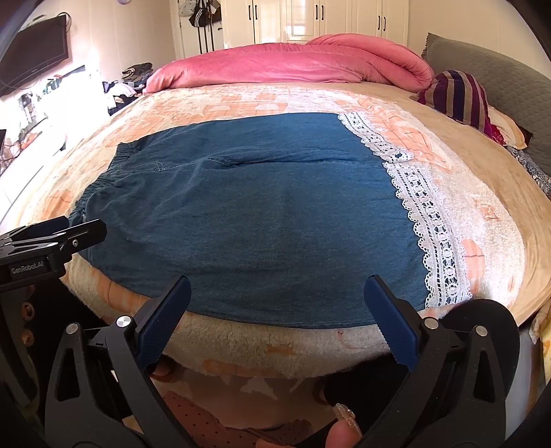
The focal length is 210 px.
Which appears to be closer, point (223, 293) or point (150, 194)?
point (223, 293)

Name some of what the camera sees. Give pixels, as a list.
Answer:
- wall TV (34, 51)
- lace hem (427, 220)

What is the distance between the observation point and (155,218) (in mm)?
211

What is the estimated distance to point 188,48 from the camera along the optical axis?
2.346m

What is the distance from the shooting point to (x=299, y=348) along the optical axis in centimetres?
15.6

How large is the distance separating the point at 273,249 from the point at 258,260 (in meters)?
0.017

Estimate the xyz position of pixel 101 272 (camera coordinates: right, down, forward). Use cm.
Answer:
(-20.8, 6.3, 18.3)

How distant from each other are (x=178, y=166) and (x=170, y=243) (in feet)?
0.419

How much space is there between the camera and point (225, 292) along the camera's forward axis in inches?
6.46

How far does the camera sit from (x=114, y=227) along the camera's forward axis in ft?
0.645

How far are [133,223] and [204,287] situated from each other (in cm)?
12.4

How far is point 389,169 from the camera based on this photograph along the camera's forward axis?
254 millimetres

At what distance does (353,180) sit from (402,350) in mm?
217

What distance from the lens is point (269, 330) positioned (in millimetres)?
154

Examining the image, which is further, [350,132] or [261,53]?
[261,53]

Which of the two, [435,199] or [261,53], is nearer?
[435,199]

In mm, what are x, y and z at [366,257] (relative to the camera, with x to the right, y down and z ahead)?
(82, 34, 175)

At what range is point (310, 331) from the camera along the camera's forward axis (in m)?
0.154
